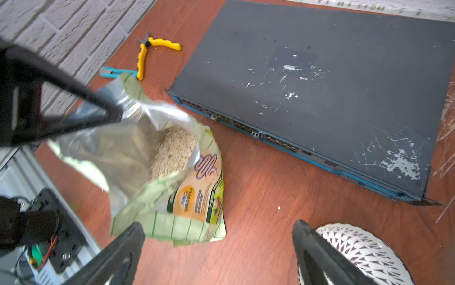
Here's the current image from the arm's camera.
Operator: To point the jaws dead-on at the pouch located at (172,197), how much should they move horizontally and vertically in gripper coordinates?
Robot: Left by 5.4 cm and down by 3.5 cm.
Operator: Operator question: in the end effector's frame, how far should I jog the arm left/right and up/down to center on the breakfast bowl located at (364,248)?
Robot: Right by 17.7 cm and down by 11.6 cm.
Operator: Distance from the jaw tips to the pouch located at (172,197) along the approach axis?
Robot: Roughly 6.0 cm.
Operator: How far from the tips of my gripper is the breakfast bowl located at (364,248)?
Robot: Roughly 22.1 cm.
